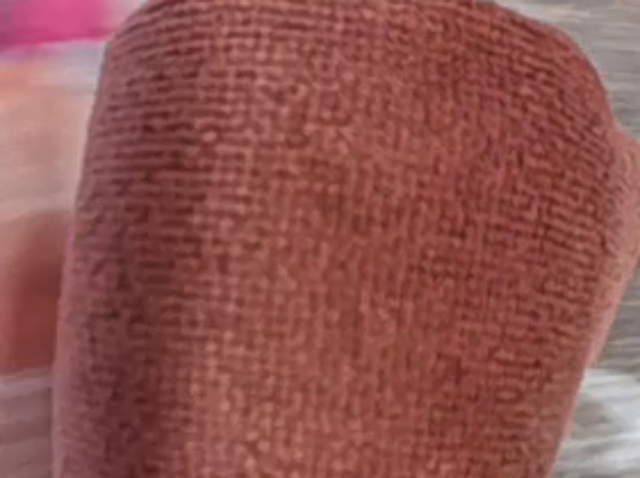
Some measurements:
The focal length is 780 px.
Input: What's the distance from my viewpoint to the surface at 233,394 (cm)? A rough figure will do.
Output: 6
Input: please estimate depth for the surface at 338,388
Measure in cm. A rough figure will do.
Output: 6
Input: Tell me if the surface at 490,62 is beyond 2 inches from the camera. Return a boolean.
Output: true
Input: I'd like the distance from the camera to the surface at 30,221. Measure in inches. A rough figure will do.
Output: 7
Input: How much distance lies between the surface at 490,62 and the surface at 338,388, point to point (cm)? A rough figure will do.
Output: 3
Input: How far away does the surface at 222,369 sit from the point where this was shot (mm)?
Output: 62
